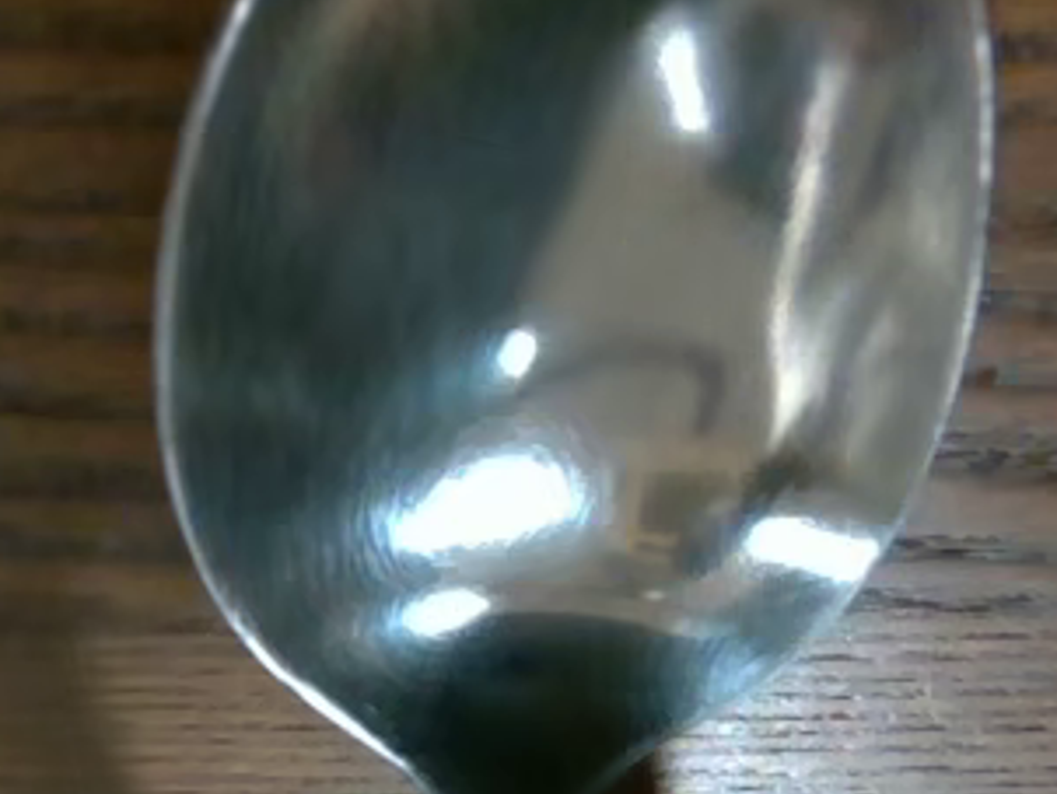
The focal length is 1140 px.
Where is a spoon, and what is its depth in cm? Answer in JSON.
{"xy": [579, 239], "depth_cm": 6.4}
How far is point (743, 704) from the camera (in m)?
0.083
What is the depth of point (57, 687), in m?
0.082
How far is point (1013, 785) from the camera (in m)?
0.086
